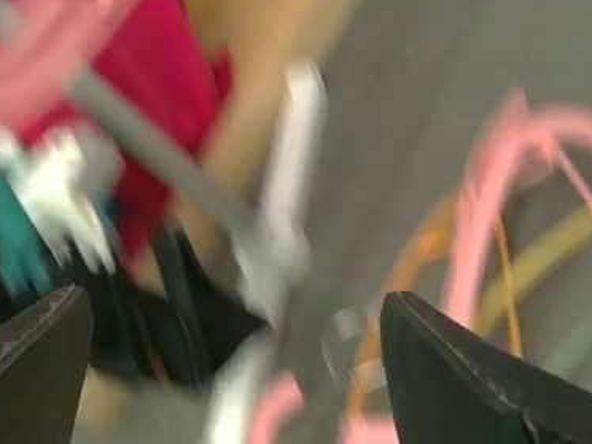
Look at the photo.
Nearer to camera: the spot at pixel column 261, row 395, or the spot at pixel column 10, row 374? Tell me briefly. Should be the spot at pixel column 10, row 374.
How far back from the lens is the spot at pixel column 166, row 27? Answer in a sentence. That's 64.3 centimetres.
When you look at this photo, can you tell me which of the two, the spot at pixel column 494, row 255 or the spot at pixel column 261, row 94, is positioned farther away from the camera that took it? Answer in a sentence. I think the spot at pixel column 261, row 94.
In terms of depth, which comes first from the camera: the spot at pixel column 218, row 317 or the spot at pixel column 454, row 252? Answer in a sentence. The spot at pixel column 218, row 317 is closest.
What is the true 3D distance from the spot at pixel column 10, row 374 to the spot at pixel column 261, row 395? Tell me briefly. 43.9 centimetres
